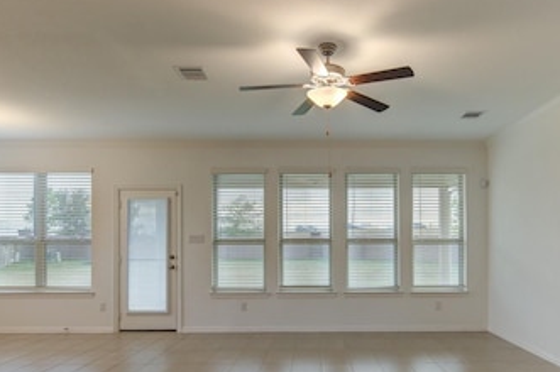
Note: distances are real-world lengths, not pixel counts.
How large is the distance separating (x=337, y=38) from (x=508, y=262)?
3899 mm

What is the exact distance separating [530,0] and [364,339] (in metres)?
4.25

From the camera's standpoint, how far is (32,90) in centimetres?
449

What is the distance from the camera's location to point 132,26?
3168mm

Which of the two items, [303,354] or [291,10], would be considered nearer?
[291,10]

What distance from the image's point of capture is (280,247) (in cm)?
622

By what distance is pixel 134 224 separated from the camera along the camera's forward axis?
6478 millimetres

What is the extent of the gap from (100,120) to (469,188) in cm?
499

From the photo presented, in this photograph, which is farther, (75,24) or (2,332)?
(2,332)

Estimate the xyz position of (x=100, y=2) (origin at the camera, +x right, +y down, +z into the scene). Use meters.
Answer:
(-1.07, -1.09, 2.90)

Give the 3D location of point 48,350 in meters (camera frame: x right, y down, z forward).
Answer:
(-2.77, 2.03, 5.23)

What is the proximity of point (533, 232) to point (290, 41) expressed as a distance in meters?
3.58

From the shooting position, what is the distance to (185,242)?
634 cm

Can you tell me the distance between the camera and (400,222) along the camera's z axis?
612 centimetres

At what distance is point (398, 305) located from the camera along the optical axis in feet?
19.4

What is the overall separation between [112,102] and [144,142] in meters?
1.78

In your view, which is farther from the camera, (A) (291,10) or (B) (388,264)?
(B) (388,264)

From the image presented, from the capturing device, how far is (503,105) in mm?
4616

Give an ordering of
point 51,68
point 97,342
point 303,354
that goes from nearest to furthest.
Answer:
point 51,68 → point 303,354 → point 97,342

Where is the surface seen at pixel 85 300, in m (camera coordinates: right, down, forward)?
(-2.78, 1.70, 6.31)

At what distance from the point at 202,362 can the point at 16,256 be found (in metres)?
3.66

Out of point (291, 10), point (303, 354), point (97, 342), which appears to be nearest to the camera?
point (291, 10)

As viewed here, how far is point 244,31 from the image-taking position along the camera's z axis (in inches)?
124
